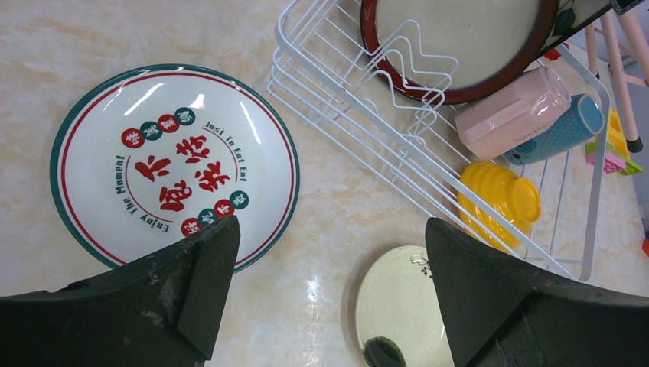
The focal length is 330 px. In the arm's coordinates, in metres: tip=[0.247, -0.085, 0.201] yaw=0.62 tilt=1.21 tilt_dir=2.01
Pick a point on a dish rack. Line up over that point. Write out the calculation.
Dish rack: at (360, 149)
Where the gripper would land: (248, 255)
Offset right in the image ≈ 0.128 m
Offset up in the image ≈ 0.132 m
Image right, in the arm's axes = (cos(yaw), sin(yaw)) = (cos(0.62), sin(0.62)) = (0.814, 0.581)
Image up, in the arm's axes = (-sin(yaw), cos(yaw)) = (-0.581, 0.814)
Move = offset right × image right + offset up × image up = 0.128 × (0.814, 0.581) + 0.132 × (-0.581, 0.814) = (0.027, 0.182) m
Goal = tip + move = (0.247, -0.085) + (0.027, 0.182) = (0.274, 0.097) m
Length of the move = √(0.027² + 0.182²) = 0.184 m
Lined up already (within 0.02 m)? 0.184 ≥ 0.02, so no
